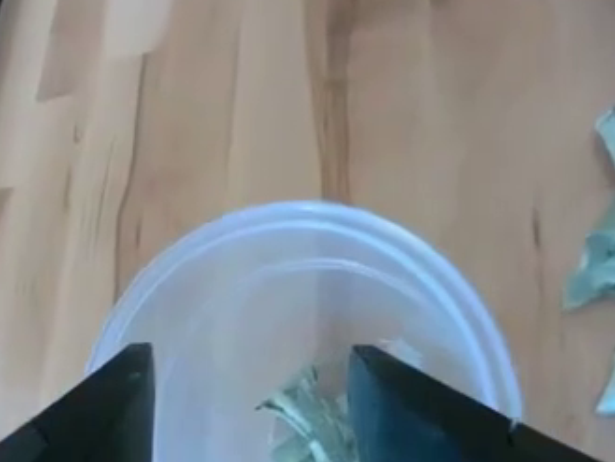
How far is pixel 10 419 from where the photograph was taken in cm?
25.8

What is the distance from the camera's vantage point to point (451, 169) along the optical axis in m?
0.24

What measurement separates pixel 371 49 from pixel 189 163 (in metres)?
0.09

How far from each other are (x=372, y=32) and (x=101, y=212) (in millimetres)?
149

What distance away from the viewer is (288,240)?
16.0cm

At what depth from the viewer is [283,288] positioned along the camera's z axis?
180 millimetres

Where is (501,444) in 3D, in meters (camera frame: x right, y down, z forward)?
(0.022, 0.024, 0.072)

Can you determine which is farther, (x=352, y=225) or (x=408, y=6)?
(x=408, y=6)

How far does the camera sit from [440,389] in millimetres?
89

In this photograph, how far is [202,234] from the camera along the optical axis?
15.9cm

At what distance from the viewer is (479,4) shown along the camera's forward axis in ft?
0.86

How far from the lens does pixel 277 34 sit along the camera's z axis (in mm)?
292

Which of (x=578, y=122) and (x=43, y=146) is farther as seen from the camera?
(x=43, y=146)

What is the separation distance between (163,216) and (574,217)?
0.533ft

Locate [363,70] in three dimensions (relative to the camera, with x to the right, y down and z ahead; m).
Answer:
(0.022, -0.068, 0.268)

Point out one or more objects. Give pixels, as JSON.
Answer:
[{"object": "translucent round bin", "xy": [305, 298]}]

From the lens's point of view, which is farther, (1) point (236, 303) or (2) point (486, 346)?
(1) point (236, 303)

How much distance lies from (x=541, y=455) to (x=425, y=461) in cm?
1.5
